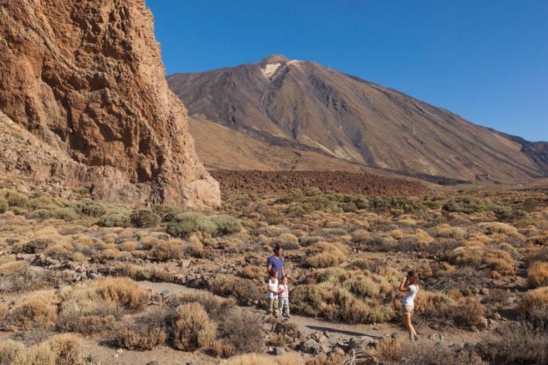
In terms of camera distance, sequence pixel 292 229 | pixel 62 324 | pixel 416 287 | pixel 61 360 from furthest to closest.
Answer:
1. pixel 292 229
2. pixel 416 287
3. pixel 62 324
4. pixel 61 360

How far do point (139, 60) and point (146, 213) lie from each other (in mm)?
10862

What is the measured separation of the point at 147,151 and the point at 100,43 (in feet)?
24.4

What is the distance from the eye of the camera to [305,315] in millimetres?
6805

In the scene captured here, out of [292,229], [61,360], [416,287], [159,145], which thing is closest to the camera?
[61,360]

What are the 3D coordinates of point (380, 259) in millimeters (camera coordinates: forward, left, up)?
(11070, -3439, -2485)

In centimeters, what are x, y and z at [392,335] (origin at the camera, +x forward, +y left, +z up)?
(530, -183, -237)

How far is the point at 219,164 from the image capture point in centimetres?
6400

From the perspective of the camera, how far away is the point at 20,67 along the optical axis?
19.8 meters

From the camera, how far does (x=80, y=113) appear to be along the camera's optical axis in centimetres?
2033

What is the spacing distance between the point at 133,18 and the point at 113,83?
4843 millimetres

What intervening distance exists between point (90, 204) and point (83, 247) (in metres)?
8.01

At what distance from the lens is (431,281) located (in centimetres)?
893

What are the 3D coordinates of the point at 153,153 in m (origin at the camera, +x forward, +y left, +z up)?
(21.11, 7.44, 1.80)

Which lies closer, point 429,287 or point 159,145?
point 429,287

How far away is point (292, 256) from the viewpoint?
11727 mm

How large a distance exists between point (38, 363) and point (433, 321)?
19.9ft

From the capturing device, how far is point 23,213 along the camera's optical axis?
16203mm

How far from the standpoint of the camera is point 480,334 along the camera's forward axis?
19.0ft

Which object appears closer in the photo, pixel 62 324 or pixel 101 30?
pixel 62 324

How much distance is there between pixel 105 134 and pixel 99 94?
2.40 meters

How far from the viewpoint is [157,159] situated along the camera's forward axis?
69.4ft

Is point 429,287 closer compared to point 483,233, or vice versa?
point 429,287
